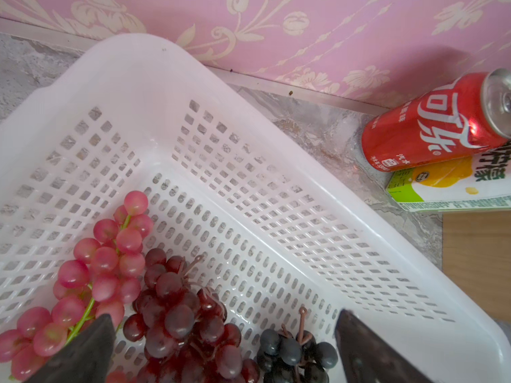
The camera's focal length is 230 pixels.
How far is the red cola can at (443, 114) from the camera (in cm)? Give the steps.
Physical span ≈ 6.1 cm
Opposite edges: (435, 88), (456, 157)
Apparent span = √((456 − 435)² + (157 − 88)²) = 72 px
Distance from the camera = focal length × physical span / apparent span = 230 × 6.1 / 72 = 19.5 cm
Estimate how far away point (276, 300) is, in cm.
23.1
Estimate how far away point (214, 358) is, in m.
0.163
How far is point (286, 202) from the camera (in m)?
0.167
